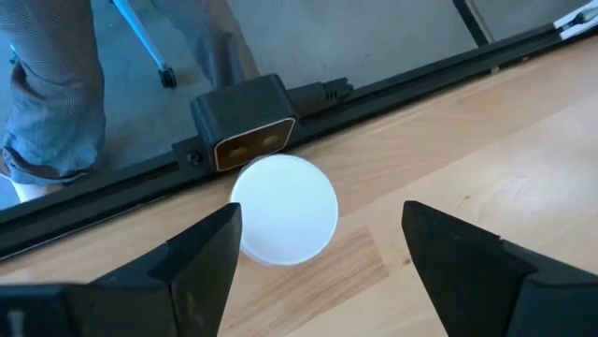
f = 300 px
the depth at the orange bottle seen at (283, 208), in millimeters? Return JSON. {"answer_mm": 127}
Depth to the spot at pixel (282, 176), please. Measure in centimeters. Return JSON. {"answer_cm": 13.0}
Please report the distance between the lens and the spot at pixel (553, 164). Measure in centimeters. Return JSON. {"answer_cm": 24.9}
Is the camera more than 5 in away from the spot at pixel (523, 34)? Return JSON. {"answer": true}
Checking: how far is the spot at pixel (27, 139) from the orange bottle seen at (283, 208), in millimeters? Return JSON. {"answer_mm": 803}
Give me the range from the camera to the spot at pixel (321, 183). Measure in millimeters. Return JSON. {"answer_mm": 133}
